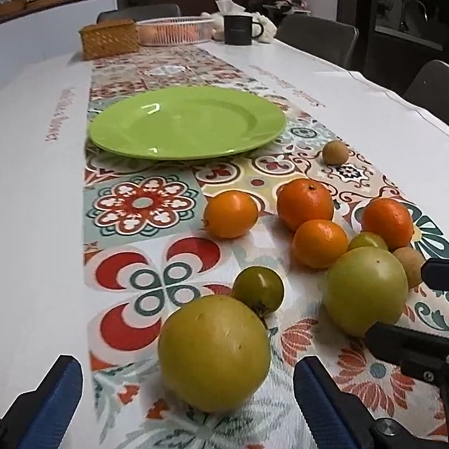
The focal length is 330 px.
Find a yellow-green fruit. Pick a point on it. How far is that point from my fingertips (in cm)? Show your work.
Where the fingertips would meet: pixel (187, 359), depth ~ 13.1 cm
Yellow-green fruit: pixel (214, 352), depth ~ 12.5 cm
Ahead = object depth - fingertip depth = 12.5 - 13.1 = -0.6 cm
Right of the fingertips ~ 1.1 cm
Down from the fingertips ~ -0.4 cm
Total distance = sqrt(ahead**2 + right**2 + down**2) = sqrt((-0.6)**2 + 1.1**2 + (-0.4)**2) = 1.3 cm
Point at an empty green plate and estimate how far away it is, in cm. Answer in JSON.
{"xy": [187, 122], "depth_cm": 36.3}
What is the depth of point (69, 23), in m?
1.406
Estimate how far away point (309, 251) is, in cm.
19.2
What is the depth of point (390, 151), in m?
0.326
